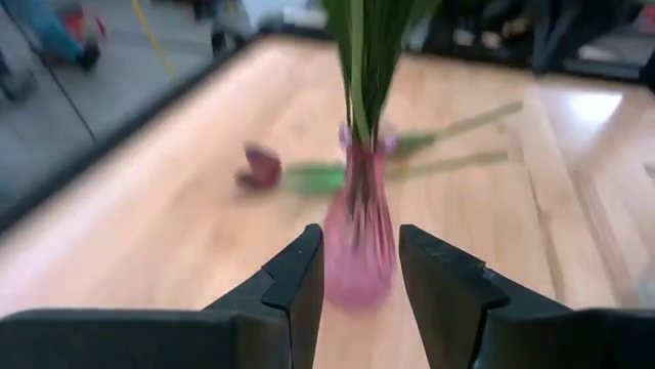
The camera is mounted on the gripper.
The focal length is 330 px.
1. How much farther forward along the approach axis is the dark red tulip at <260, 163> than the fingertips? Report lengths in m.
0.248 m
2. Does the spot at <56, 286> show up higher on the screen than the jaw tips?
no
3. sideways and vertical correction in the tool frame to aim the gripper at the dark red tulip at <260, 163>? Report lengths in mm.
left by 86 mm, down by 41 mm
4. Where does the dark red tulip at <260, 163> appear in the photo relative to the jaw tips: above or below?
above
